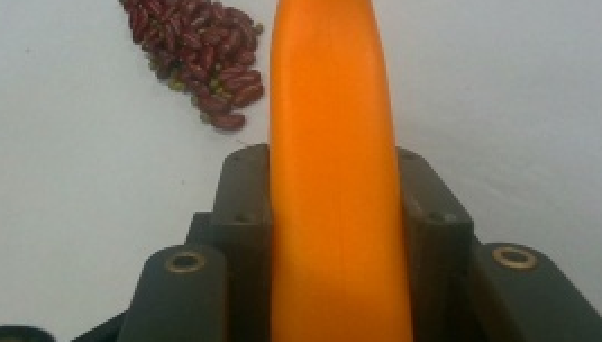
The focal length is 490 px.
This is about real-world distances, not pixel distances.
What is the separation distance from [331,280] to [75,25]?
268mm

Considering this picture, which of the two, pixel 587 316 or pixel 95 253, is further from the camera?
pixel 95 253

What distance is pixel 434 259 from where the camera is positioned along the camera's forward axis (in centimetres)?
7.8

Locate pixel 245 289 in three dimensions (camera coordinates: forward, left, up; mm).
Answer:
(78, 9, -19)

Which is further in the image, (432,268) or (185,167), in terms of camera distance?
(185,167)

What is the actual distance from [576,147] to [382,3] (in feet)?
0.348

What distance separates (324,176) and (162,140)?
153mm

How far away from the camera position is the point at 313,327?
0.074 m

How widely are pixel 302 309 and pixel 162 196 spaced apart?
0.453 feet

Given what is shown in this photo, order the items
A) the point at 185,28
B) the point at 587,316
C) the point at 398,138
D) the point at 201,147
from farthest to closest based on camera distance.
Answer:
the point at 185,28 > the point at 201,147 > the point at 398,138 > the point at 587,316

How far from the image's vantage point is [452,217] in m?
0.078

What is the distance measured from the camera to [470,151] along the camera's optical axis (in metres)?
0.174

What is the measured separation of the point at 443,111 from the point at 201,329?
15.0 cm

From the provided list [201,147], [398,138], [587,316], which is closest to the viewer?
[587,316]

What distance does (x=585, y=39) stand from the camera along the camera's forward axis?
18.7cm

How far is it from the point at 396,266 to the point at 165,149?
0.512 feet

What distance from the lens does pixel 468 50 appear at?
0.653ft

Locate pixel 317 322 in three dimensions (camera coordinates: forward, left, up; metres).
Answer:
(0.074, -0.003, -0.023)

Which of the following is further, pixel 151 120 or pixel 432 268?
pixel 151 120

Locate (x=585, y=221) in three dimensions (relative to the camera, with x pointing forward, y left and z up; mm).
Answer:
(152, -87, -16)

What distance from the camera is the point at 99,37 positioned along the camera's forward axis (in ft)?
0.890

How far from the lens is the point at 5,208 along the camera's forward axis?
22.1 centimetres

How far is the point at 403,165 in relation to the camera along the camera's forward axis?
97mm
